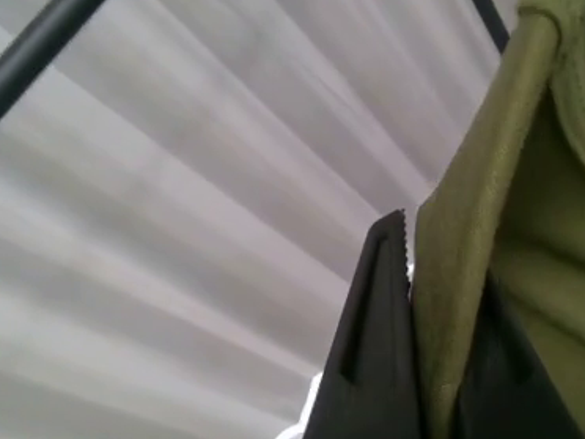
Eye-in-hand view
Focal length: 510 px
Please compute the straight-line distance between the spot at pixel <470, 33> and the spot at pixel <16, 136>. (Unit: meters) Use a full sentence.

Measured in 3D, the distance from the spot at pixel <470, 33> to the spot at pixel <16, 136> is 1.13 m.

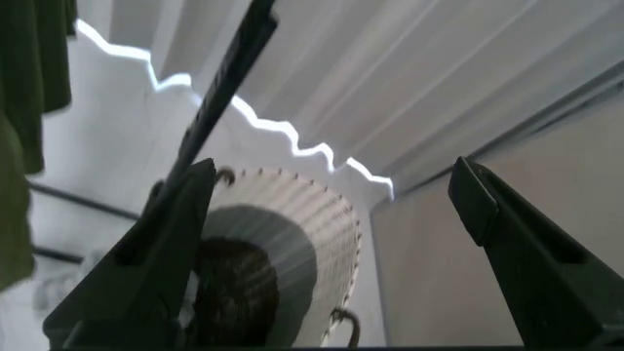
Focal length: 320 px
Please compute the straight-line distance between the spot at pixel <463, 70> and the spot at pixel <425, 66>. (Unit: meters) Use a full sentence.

Measured in 3D, the distance from the spot at pixel <463, 70> to the spot at pixel <425, 66> is 0.13 m.

